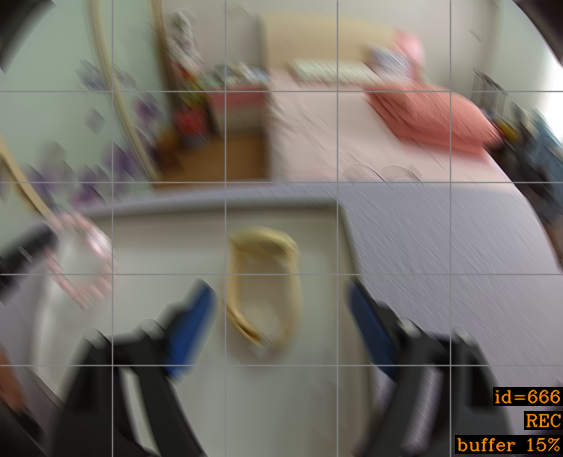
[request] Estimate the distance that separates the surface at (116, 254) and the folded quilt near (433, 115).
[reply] Best guess: 44.9 inches.
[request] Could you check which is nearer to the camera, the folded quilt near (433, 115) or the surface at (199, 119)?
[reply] Closer: the folded quilt near (433, 115)
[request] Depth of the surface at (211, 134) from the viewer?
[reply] It's 68.3 inches away.
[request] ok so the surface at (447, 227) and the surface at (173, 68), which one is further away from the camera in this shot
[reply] The surface at (173, 68).
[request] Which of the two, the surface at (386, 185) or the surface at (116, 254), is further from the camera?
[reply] the surface at (386, 185)
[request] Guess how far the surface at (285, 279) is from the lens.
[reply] Approximately 6.5 inches.
